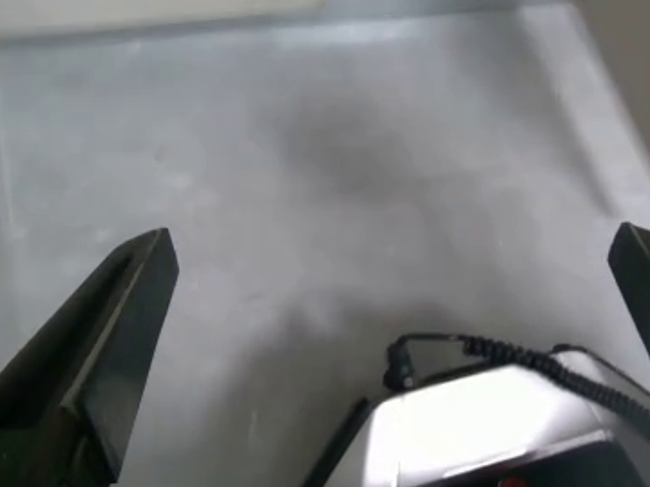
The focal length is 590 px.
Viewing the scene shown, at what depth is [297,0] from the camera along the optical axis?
0.724m

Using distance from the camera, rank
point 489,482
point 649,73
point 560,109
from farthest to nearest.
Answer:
1. point 560,109
2. point 649,73
3. point 489,482

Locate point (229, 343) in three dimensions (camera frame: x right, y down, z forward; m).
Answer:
(-0.121, 0.126, 0.748)

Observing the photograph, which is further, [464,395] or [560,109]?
[560,109]

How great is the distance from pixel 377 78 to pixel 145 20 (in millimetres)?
333

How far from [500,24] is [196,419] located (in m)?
0.736

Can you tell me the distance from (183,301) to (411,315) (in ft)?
0.984

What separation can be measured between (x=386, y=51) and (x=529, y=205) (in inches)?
12.27

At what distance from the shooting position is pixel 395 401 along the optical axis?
522 millimetres

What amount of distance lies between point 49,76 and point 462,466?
2.261ft

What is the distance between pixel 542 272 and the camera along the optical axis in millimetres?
848

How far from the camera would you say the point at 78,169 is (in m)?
0.770

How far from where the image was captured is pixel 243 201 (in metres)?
0.800

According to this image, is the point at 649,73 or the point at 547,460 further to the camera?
the point at 649,73

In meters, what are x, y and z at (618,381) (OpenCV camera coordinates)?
(0.289, 0.135, 0.562)

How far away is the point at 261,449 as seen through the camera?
28.62 inches

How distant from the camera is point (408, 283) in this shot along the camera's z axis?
31.81 inches

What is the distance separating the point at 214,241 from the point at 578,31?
2.182 feet

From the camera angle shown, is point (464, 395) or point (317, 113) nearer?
point (464, 395)

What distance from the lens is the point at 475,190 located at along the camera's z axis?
0.860 metres

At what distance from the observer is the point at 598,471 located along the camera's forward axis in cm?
53.0

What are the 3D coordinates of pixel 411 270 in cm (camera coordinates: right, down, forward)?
(12.0, 3.7, 81.3)

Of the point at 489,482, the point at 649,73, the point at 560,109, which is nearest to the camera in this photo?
the point at 489,482
